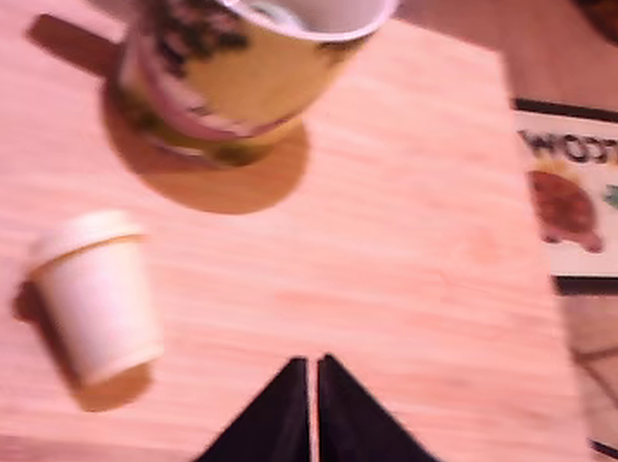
If you measured straight from the capsule at (97,295) to the surface at (30,316) with a ruler, what would you get, in inches?

1.3 inches

Tell me if the surface at (30,316) is beyond 3.7 inches from the camera.

Yep

the capsule at (97,295) further than 20 inches from cam

Nope

Estimate the distance between the camera and the surface at (47,195). (in inches)

10.0 inches

